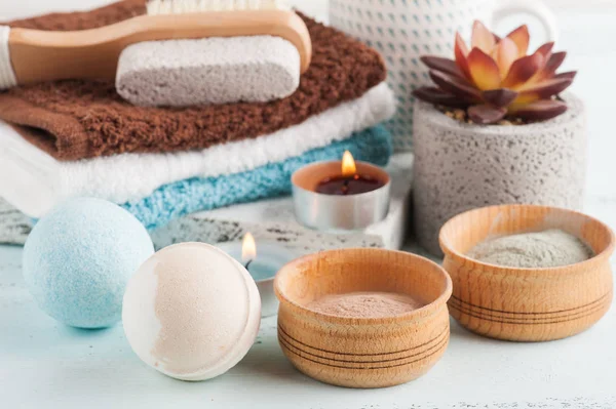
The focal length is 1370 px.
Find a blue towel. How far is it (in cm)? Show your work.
Location: (252, 181)
Edge pixels: (130, 212), (389, 140)
Size in the image = sqrt((389 - 130)^2 + (212 - 140)^2) = 269 px
Real size ≈ 12.0 cm
Distance = focal length * real size / size in the image = 1370 * 12.0 / 269 = 61.1 cm
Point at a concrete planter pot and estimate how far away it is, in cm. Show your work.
Location: (493, 166)
Edge pixels: (415, 180), (585, 150)
Size in the image = sqrt((585 - 415)^2 + (180 - 150)^2) = 173 px
Real size ≈ 7.5 cm
Distance = focal length * real size / size in the image = 1370 * 7.5 / 173 = 59.4 cm
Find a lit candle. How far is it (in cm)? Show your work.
Location: (341, 195)
Edge pixels: (293, 197), (389, 193)
Size in the image = sqrt((389 - 293)^2 + (197 - 193)^2) = 96 px
Real size ≈ 4.2 cm
Distance = focal length * real size / size in the image = 1370 * 4.2 / 96 = 59.9 cm
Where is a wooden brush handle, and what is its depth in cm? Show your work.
Location: (139, 29)
Edge pixels: (11, 57), (303, 23)
Size in the image = sqrt((303 - 11)^2 + (57 - 23)^2) = 294 px
Real size ≈ 13.0 cm
Distance = focal length * real size / size in the image = 1370 * 13.0 / 294 = 60.6 cm
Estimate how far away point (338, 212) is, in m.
0.585
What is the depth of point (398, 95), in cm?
67.3
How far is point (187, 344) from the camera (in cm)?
50.2
